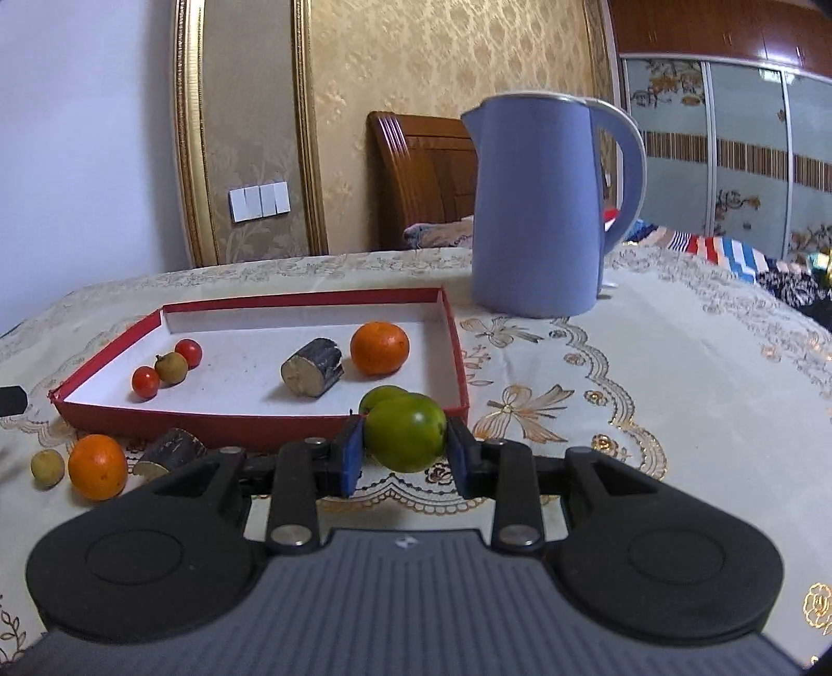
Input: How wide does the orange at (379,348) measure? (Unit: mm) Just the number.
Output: 45
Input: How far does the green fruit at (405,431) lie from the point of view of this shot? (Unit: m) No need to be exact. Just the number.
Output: 0.13
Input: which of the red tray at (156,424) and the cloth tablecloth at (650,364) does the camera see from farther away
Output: cloth tablecloth
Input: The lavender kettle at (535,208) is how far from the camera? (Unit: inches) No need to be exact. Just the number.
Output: 14
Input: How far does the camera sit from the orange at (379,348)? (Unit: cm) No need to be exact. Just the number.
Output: 28
